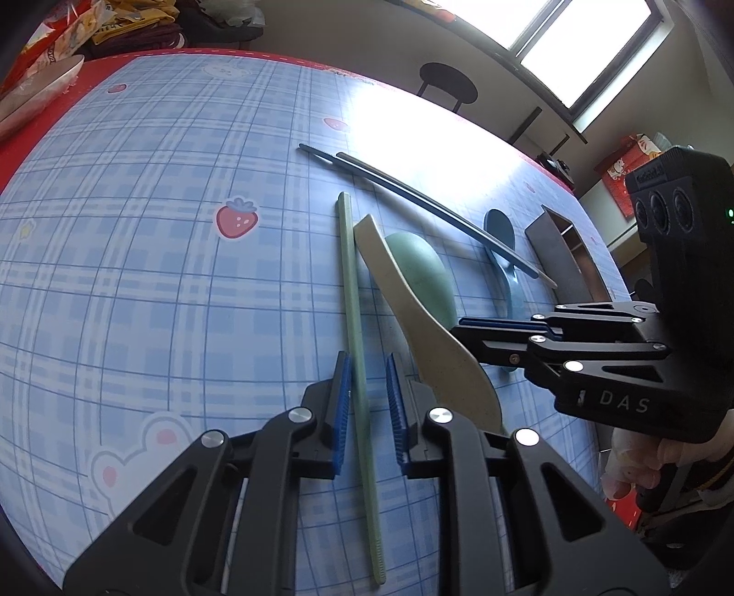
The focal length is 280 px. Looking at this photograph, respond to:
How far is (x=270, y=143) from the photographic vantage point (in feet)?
0.615

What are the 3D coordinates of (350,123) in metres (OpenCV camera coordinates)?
(-0.017, -0.175, 0.251)

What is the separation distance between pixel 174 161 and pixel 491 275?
0.256 metres

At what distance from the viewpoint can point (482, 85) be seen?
38.28 inches

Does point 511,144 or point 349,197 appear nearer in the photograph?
point 349,197

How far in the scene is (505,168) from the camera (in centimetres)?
39.4

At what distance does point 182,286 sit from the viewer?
0.114 meters

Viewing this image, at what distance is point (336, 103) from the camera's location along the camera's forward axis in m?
0.266

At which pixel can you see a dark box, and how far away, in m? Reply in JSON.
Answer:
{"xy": [562, 256], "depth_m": 0.248}

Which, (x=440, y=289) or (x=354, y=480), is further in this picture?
(x=440, y=289)

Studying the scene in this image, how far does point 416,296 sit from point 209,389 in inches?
4.32

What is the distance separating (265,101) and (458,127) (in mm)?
328

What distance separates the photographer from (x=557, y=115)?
1.094 m

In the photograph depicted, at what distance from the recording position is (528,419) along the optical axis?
162 millimetres

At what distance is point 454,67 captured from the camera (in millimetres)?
889

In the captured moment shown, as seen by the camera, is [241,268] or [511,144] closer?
[241,268]

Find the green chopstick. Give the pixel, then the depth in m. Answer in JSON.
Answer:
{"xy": [355, 321], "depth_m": 0.142}

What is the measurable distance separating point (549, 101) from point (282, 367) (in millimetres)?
1750

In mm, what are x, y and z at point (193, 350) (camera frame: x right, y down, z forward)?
(-75, 25, 104)
